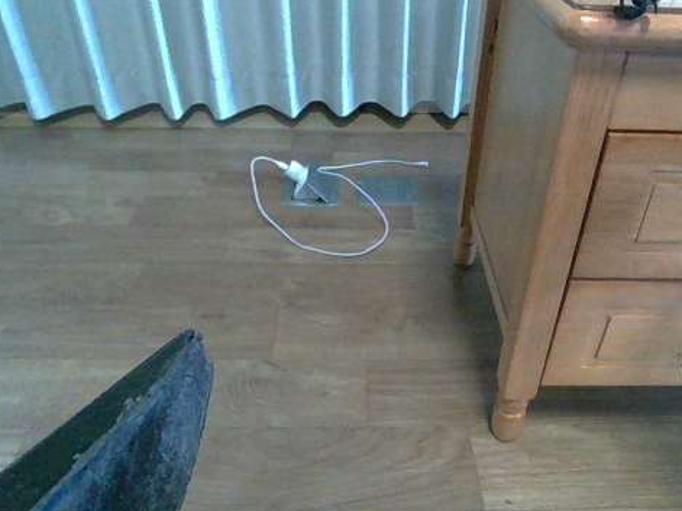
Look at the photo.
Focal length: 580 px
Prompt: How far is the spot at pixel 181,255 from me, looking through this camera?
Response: 106 cm.

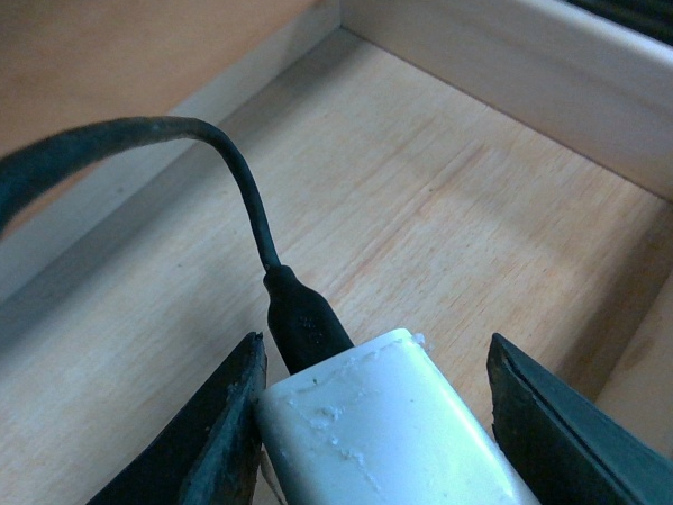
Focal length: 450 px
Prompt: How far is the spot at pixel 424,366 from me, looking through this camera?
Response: 9 cm.

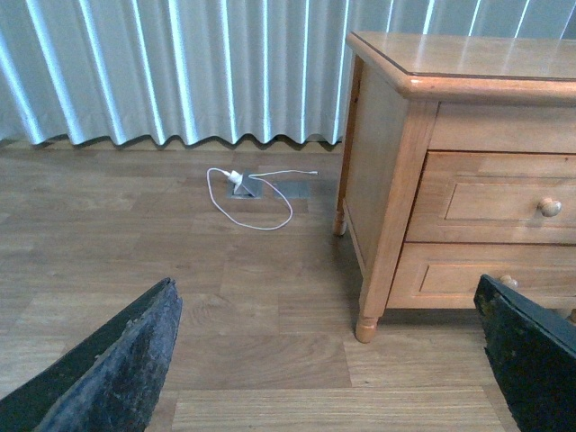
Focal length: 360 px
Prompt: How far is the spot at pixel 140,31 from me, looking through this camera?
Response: 124 cm.

